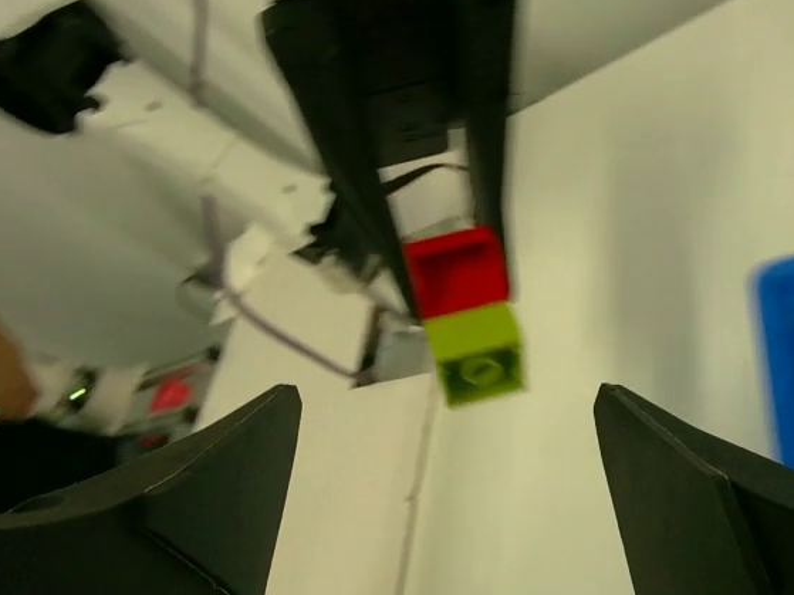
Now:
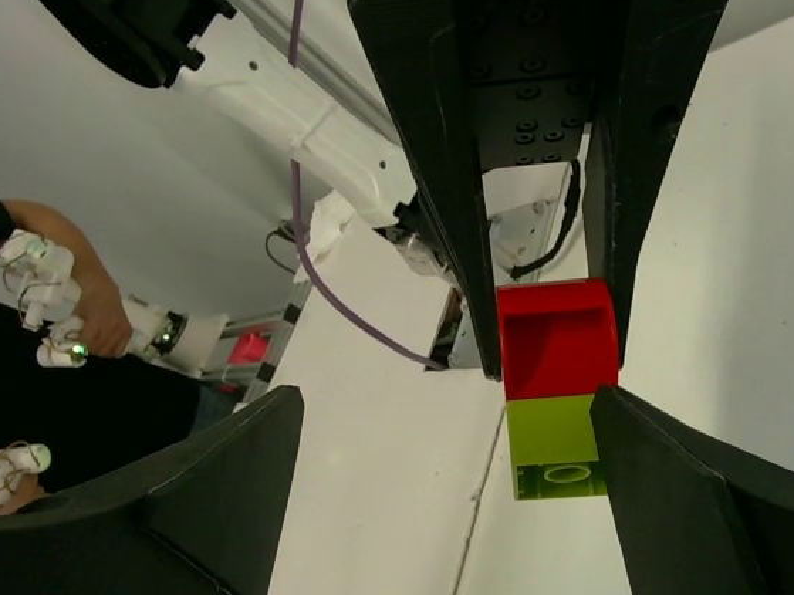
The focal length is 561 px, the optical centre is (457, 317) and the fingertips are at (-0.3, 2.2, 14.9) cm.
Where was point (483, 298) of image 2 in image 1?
[398, 253]
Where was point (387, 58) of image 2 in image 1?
[298, 75]
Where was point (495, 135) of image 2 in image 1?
[386, 135]
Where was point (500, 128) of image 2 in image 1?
[389, 129]
